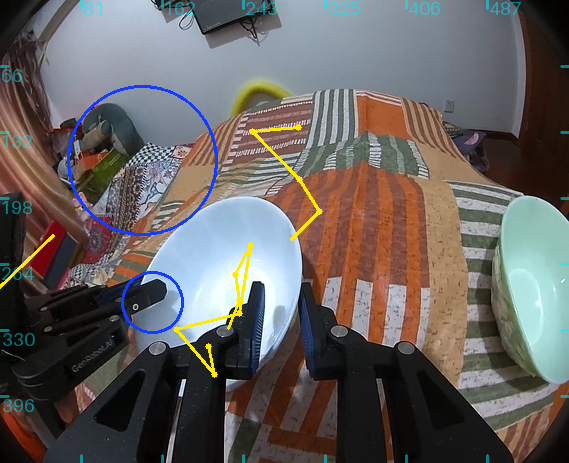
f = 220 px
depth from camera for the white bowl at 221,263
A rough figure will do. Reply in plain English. The camera is 186 millimeters from the white bowl at 221,263.
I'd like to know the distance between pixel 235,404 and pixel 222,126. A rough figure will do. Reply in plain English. approx 643 millimeters
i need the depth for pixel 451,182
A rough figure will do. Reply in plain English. 170 millimeters from the camera.
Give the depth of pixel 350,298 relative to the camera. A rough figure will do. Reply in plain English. Roughly 138 millimeters from the viewpoint.
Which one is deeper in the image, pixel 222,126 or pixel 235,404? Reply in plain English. The more distant is pixel 222,126.
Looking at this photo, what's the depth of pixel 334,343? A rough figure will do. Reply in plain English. Pixel 334,343 sits about 72 millimeters away.
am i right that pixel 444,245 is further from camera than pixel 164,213 nope
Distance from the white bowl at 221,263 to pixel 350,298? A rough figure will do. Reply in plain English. Straight line: 111 millimeters.
